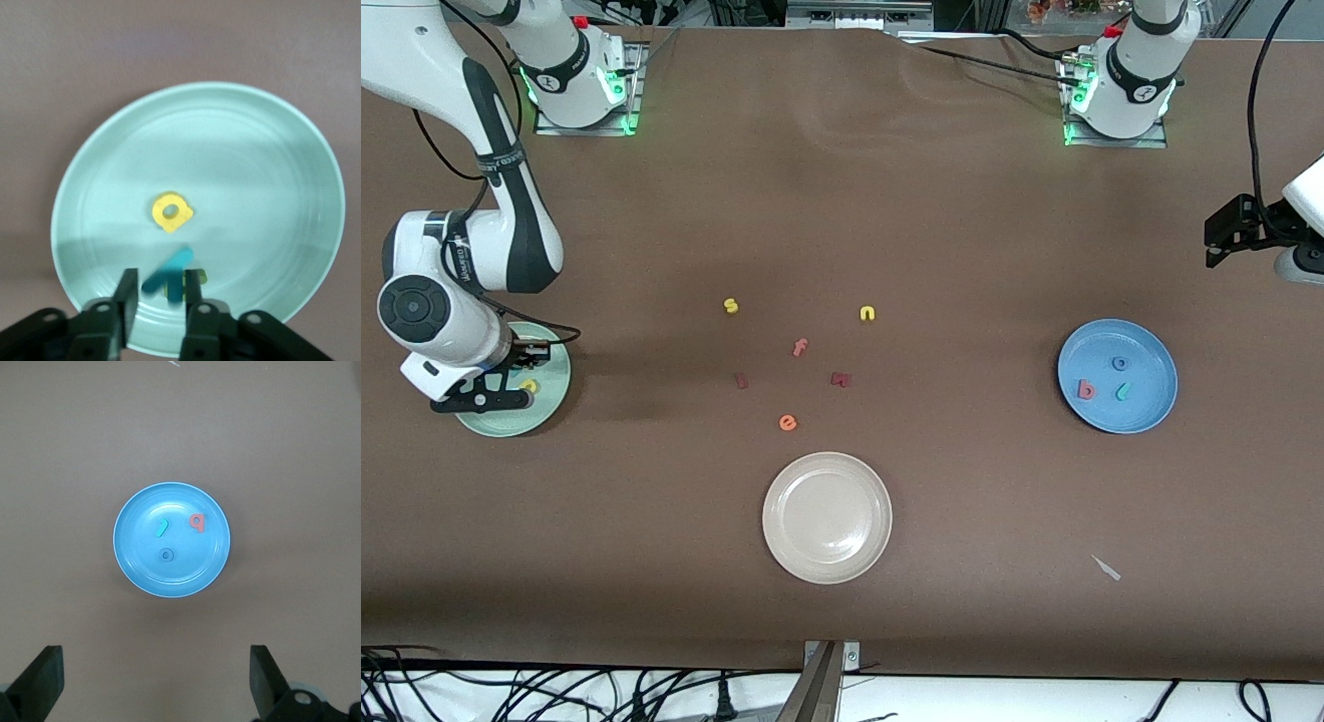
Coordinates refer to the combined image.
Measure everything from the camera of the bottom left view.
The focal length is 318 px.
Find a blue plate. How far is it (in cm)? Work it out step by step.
Position in the image: (134, 570)
Endpoints: (113, 540), (230, 540)
Size in the image = 230 - 113 = 117 px
Real size ≈ 19.7 cm
Distance = focal length * real size / size in the image = 318 * 19.7 / 117 = 53.5 cm
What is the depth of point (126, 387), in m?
0.529
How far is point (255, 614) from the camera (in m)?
0.575
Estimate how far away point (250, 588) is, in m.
0.569
